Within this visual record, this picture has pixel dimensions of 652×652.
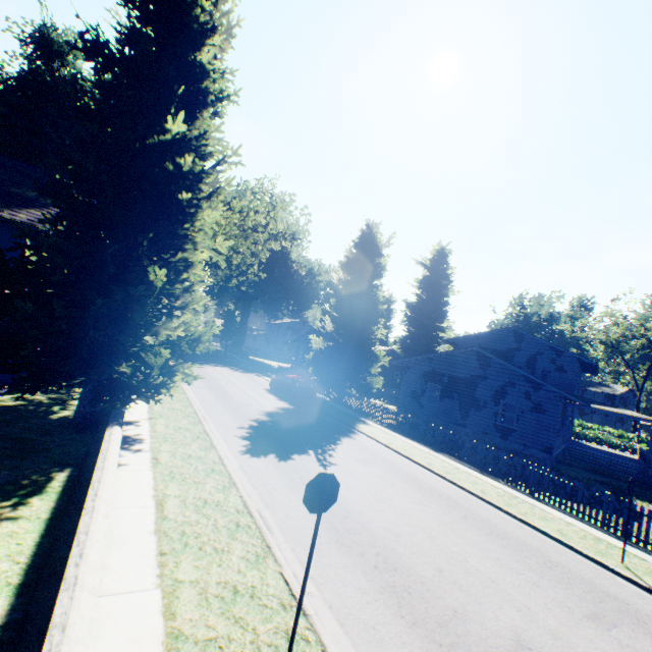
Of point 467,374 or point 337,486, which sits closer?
point 337,486

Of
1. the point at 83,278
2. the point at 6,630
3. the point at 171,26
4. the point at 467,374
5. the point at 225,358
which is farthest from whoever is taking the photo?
the point at 225,358

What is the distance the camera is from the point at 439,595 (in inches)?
240

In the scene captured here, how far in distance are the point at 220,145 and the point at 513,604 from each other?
15583 millimetres

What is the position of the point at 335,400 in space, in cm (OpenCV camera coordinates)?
(86, 665, 2894)

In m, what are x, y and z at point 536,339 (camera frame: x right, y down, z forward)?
(18.97, 1.24, 29.39)

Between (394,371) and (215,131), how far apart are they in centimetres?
4137

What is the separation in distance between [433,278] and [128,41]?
47.6m

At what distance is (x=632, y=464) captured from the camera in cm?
2362

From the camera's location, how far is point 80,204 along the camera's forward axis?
10.2 metres

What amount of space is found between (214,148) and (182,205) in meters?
2.56

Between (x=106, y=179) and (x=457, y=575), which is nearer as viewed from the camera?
(x=457, y=575)

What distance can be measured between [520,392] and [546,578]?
49.8 ft

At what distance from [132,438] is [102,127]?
9279 millimetres

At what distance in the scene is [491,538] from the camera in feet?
29.3

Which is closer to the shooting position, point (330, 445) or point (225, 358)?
point (330, 445)

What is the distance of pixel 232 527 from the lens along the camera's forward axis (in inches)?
259

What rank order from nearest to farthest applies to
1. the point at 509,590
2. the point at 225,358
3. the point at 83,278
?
the point at 509,590 → the point at 83,278 → the point at 225,358

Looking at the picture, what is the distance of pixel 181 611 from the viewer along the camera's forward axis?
14.5ft

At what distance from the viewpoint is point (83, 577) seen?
371 cm

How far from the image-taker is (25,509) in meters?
5.87

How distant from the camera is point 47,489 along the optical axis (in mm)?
6609

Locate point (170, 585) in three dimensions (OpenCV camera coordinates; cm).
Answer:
(-229, 382, 480)
